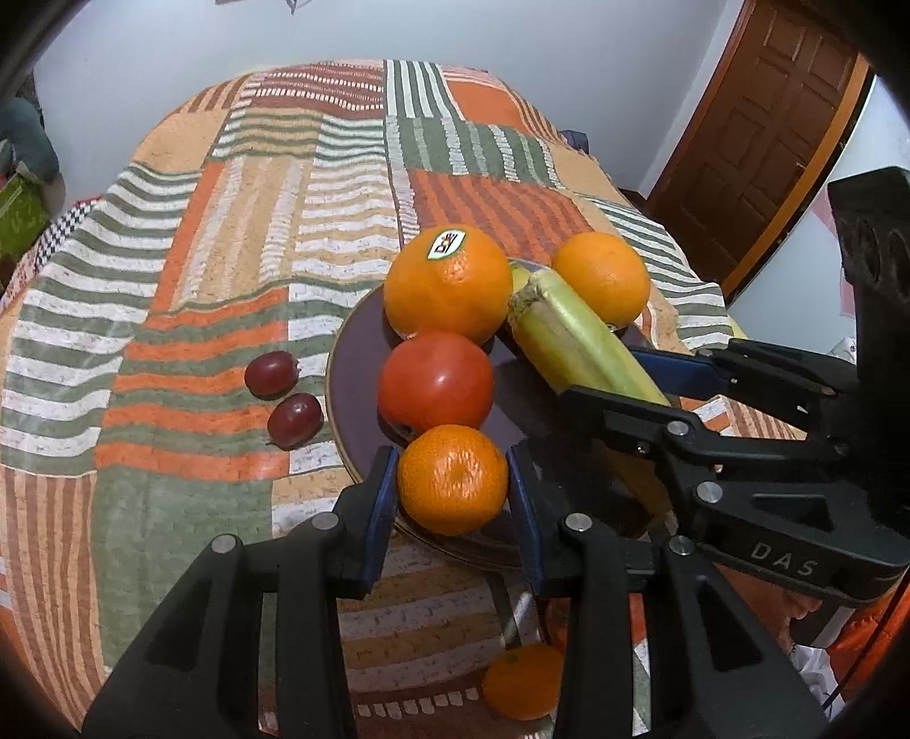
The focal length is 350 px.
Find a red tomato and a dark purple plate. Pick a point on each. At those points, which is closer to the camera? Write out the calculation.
Red tomato: at (437, 376), depth ≈ 12.7 cm
Dark purple plate: at (526, 411), depth ≈ 17.2 cm
Depths: 12.7 < 17.2
Closer to the camera: red tomato
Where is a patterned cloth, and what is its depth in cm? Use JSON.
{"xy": [276, 196], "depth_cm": 23.7}
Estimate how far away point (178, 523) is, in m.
0.104
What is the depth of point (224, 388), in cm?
15.3
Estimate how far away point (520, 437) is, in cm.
16.3
